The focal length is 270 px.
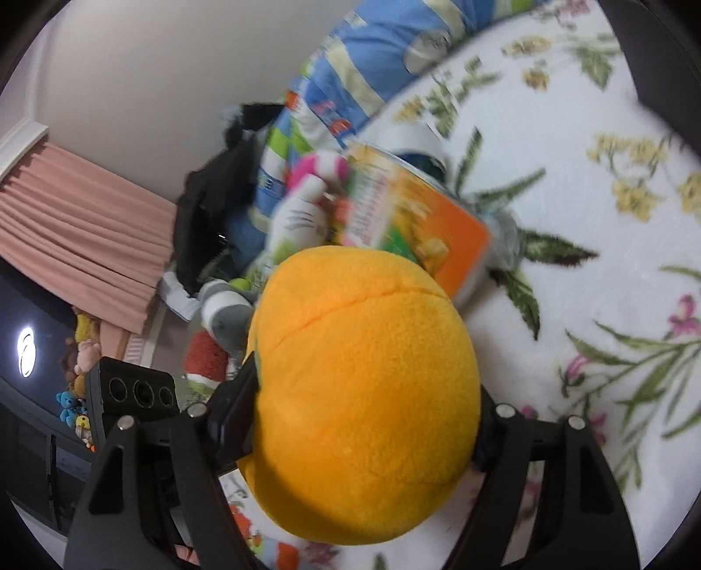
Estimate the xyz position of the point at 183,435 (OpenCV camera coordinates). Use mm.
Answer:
(-50, 44, 59)

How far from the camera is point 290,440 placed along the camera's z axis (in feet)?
0.23

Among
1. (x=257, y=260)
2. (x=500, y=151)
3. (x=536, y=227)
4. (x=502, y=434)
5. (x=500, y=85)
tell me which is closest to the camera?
(x=502, y=434)

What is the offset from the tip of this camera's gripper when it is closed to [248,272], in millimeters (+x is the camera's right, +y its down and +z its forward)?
(-339, -80, 699)

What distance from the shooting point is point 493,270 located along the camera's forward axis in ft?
0.58

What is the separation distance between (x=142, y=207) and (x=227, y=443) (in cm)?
169.7

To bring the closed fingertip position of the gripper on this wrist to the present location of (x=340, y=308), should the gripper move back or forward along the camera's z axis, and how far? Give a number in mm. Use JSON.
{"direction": "back", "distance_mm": 44}

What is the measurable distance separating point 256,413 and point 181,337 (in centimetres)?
137.7

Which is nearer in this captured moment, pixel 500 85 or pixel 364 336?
pixel 364 336

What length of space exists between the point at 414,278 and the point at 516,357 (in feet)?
0.34

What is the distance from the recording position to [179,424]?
2.49 inches

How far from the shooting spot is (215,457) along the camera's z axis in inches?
2.40

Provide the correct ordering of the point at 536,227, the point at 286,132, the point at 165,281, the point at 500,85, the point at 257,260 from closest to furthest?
the point at 536,227
the point at 500,85
the point at 286,132
the point at 257,260
the point at 165,281

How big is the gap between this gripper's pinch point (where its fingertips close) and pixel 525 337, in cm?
10.8

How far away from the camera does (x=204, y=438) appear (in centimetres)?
6.6

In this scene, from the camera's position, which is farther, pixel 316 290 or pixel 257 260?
pixel 257 260

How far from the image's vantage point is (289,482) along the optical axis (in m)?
0.07

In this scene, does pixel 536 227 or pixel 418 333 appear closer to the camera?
pixel 418 333

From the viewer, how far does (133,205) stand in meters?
1.12

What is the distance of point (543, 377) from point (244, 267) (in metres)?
0.89

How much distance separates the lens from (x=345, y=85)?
0.43 metres

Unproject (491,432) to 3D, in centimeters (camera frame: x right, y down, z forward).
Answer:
(4.5, 4.7, 6.9)

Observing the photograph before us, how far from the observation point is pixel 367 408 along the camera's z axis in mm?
68

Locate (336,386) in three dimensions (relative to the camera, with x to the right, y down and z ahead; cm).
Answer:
(-0.5, 2.9, 7.3)

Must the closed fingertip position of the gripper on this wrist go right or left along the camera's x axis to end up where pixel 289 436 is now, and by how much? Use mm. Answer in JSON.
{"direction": "left", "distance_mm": 20}

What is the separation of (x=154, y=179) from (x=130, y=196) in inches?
7.34

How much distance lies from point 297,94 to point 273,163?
21.1 centimetres
